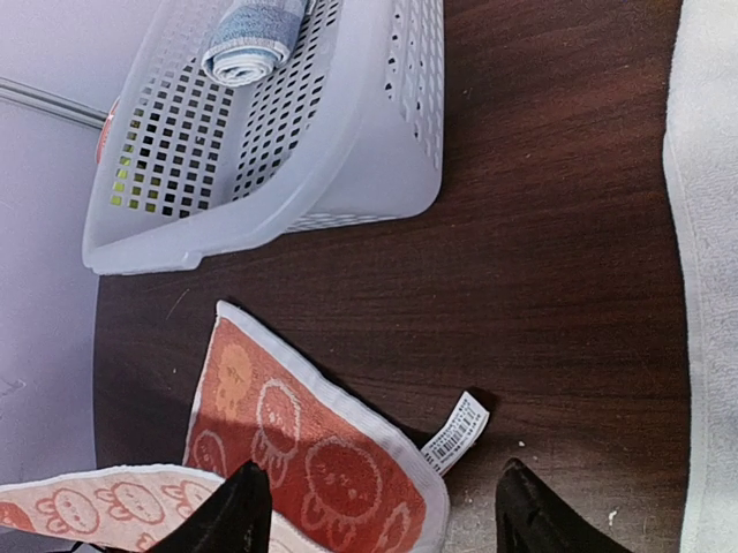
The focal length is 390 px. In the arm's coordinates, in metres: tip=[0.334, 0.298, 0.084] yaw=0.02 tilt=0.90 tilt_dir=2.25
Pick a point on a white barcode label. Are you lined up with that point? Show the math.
White barcode label: pixel (465, 425)
Where the gripper would land if it went straight down: (486, 439)
Offset right in the image ≈ -0.008 m
Offset up in the image ≈ 0.006 m
Image right, in the arm's axes = (cos(yaw), sin(yaw)) = (cos(0.02), sin(0.02)) = (1.000, 0.020)
Image up, in the arm's axes = (-sin(yaw), cos(yaw)) = (-0.020, 1.000)
Move = offset right * image right + offset up * image up = -0.008 * (1.000, 0.020) + 0.006 * (-0.020, 1.000) = (-0.008, 0.006) m
Target = tip + move = (0.334, 0.298) + (-0.008, 0.006) = (0.326, 0.304) m
Distance to move = sqrt((-0.008)^2 + 0.006^2) = 0.010 m
Lined up (within 0.02 m)? 0.010 < 0.02, so yes
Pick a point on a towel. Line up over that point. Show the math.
Towel: pixel (255, 39)
Where the gripper would land if it went straight down: (486, 439)
Offset right in the image ≈ -0.117 m
Offset up in the image ≈ 0.253 m
Image right, in the arm's axes = (cos(yaw), sin(yaw)) = (cos(0.02), sin(0.02)) = (1.000, 0.020)
Image up, in the arm's axes = (-sin(yaw), cos(yaw)) = (-0.020, 1.000)
Move = offset right * image right + offset up * image up = -0.117 * (1.000, 0.020) + 0.253 * (-0.020, 1.000) = (-0.122, 0.251) m
Target = tip + move = (0.334, 0.298) + (-0.122, 0.251) = (0.212, 0.549) m
Distance to move = sqrt((-0.122)^2 + 0.251^2) = 0.279 m
Already lined up (within 0.02 m)? 0.279 >= 0.02, so no
